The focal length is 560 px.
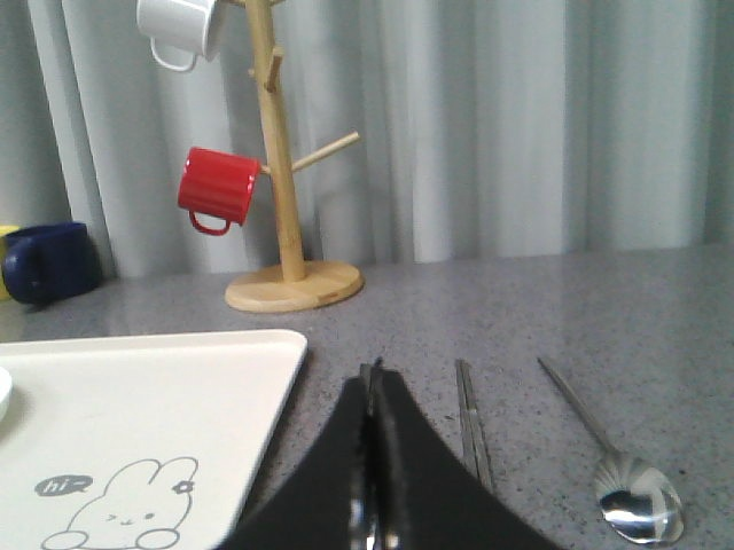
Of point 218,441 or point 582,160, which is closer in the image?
point 218,441

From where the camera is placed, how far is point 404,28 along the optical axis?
2.029 ft

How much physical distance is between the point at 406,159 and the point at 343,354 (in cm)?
29.2

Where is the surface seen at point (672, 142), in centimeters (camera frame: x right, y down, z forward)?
(34.0, -13.1, 62.6)

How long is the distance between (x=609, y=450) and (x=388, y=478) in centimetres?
26.2

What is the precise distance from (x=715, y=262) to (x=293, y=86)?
0.495m

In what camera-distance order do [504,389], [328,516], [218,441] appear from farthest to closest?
[504,389]
[218,441]
[328,516]

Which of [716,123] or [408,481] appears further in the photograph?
[716,123]

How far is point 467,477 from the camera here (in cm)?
7.6

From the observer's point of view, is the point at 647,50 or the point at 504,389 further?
the point at 647,50

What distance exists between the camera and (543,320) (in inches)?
19.23

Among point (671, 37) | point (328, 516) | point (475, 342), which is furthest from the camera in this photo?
point (671, 37)

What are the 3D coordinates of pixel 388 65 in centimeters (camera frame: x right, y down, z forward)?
(2.8, -22.1, 64.0)

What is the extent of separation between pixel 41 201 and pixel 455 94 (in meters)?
0.548

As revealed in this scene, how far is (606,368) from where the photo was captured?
0.399m

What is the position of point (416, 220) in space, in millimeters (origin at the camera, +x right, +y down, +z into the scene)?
(65, -50, 679)

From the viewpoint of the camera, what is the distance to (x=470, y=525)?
65 mm

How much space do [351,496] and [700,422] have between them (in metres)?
0.329

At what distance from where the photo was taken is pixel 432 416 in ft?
1.172

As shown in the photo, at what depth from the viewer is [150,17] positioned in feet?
1.688

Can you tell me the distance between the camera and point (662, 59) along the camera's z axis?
23.80 inches

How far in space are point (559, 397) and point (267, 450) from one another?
0.616ft

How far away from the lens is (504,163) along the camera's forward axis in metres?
0.654
